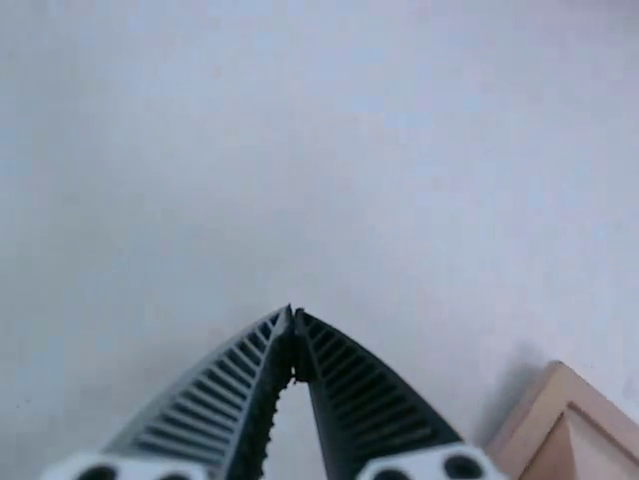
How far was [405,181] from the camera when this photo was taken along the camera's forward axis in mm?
184

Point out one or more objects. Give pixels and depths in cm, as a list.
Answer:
- wooden tray [559, 414]: 16.5 cm

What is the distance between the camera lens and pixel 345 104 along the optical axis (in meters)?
0.191

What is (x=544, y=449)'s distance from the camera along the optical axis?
16.2cm

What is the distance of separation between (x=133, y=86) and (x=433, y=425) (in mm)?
178

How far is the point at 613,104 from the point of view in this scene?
0.639 ft

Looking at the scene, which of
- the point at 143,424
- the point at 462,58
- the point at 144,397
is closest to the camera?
the point at 143,424

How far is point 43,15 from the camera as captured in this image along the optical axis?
8.05 inches

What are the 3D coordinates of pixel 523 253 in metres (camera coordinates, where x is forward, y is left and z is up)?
(0.180, -0.081, -0.004)

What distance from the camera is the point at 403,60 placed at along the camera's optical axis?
7.74 inches

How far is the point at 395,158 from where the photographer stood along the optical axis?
18.6cm

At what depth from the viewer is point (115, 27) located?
20.2 cm

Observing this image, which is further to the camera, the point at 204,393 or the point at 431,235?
the point at 431,235

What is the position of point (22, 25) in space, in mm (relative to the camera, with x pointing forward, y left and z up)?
(202, 134, 98)

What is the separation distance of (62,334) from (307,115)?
127 millimetres

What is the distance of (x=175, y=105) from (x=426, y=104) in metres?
0.106

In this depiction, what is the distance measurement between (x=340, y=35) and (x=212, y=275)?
11.8 centimetres

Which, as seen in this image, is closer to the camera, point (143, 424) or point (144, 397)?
point (143, 424)
